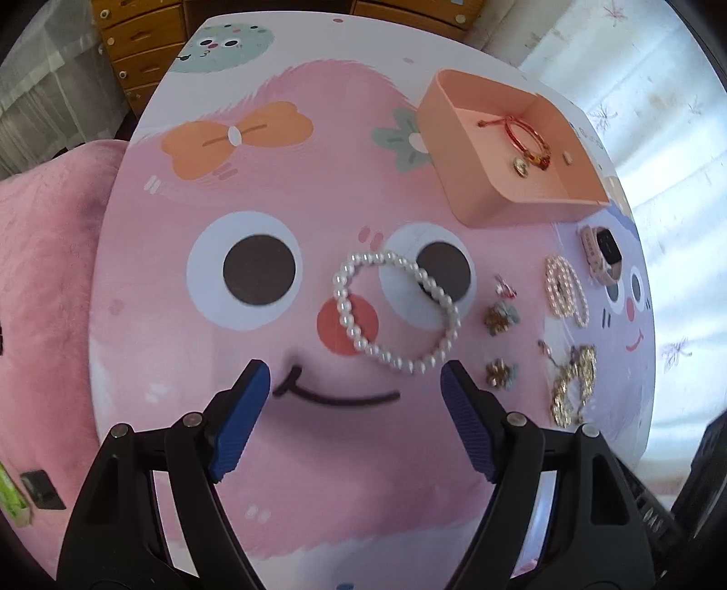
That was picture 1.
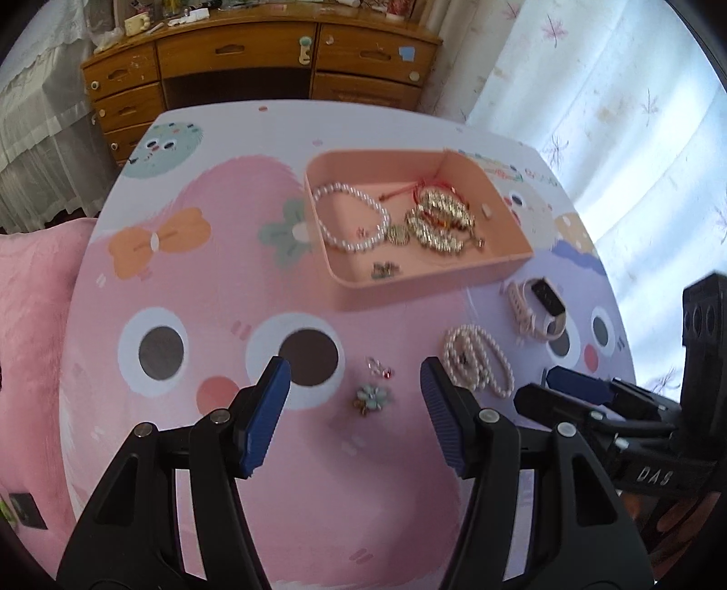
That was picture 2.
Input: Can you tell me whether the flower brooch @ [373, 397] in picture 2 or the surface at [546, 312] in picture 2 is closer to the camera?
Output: flower brooch @ [373, 397] in picture 2
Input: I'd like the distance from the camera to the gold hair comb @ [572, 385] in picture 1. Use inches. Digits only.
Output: 7.1
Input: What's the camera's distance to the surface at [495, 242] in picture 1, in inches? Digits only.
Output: 7.4
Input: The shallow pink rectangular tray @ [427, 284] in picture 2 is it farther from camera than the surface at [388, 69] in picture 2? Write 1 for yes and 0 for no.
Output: 0
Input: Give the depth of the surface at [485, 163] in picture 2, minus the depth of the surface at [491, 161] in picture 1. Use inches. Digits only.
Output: 5.3
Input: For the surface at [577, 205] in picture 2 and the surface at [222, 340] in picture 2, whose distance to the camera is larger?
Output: surface at [577, 205] in picture 2
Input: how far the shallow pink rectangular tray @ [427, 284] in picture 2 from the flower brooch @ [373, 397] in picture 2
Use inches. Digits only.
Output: 3.5
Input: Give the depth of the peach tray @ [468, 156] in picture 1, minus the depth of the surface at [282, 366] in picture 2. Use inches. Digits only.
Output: 1.7
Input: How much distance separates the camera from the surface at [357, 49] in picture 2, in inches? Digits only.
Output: 22.4
